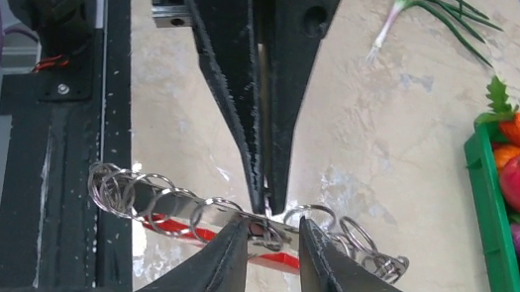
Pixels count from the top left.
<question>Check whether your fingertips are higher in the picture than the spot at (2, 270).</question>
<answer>yes</answer>
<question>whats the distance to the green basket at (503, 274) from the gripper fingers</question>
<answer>43.2 centimeters</answer>
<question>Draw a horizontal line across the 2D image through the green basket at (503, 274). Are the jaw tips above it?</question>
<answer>yes</answer>
